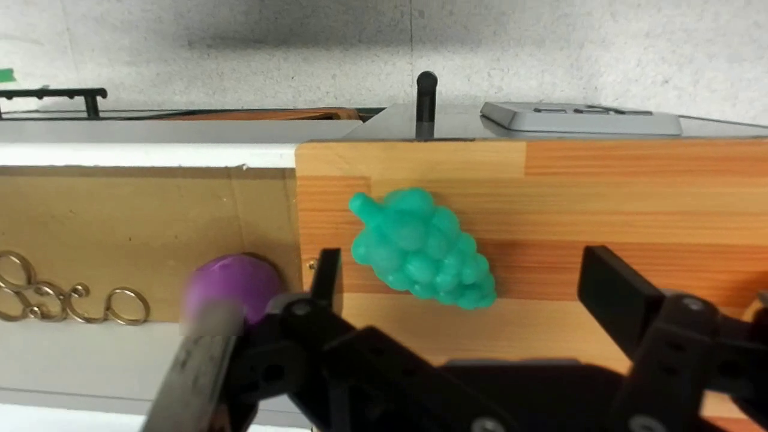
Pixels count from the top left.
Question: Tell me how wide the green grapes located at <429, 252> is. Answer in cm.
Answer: 4.2 cm

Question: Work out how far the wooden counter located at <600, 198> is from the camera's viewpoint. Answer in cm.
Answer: 20.2 cm

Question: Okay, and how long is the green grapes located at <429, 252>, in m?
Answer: 0.082 m

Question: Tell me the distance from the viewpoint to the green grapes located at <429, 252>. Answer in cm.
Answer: 18.0 cm

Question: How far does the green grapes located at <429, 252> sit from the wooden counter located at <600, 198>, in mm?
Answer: 87 mm

